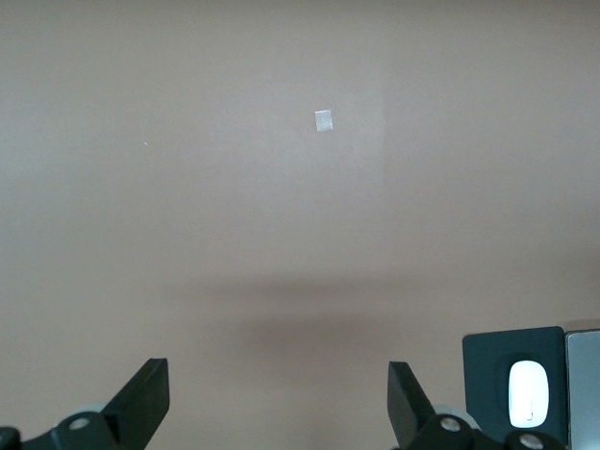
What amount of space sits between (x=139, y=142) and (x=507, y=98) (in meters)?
0.563

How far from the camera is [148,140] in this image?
57.7cm

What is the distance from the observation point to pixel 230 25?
1.827 feet

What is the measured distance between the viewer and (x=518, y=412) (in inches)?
22.67

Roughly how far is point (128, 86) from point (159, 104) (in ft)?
0.179

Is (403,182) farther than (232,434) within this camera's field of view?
No

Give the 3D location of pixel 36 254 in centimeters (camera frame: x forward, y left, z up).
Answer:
(59.8, 42.6, -4.7)

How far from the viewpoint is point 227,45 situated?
560mm

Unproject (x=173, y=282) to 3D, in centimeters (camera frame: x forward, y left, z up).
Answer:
(59.5, 20.2, -9.1)

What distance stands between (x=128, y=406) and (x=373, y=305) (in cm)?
50.6

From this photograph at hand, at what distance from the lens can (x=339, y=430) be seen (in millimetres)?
608

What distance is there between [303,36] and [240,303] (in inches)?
16.56

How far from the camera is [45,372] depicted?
616 mm

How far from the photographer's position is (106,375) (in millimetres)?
613

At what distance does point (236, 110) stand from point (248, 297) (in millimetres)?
292

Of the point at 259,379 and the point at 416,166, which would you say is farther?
the point at 259,379

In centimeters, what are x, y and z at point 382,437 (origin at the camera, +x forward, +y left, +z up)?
(60.7, -13.6, -35.2)

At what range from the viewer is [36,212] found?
0.593 metres

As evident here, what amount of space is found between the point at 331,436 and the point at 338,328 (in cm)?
18.5

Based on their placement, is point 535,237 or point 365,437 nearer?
point 535,237

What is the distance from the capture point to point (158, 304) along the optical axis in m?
0.599
